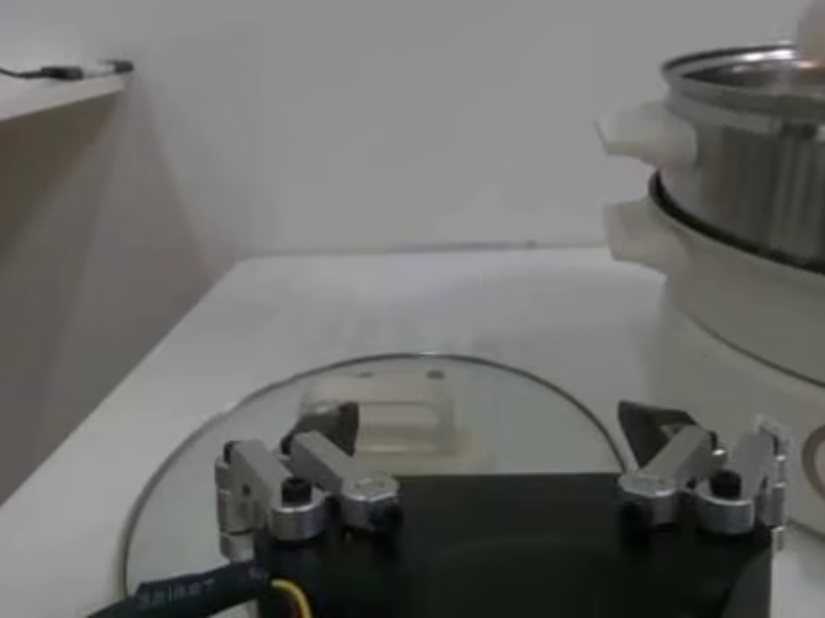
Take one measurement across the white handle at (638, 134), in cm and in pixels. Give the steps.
Physical size ≈ 4.9 cm
Endpoints: (599, 134), (696, 134)
Size in the image = 696 - 599 = 97 px
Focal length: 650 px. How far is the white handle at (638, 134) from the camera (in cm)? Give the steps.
Distance from the camera = focal length × physical size / size in the image = 650 × 4.9 / 97 = 32.8 cm
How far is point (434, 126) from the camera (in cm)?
67.5
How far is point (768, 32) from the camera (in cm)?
62.2
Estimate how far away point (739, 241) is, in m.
0.308
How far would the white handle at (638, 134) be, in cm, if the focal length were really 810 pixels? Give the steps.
Distance from the camera = focal length × physical size / size in the image = 810 × 4.9 / 97 = 40.9 cm
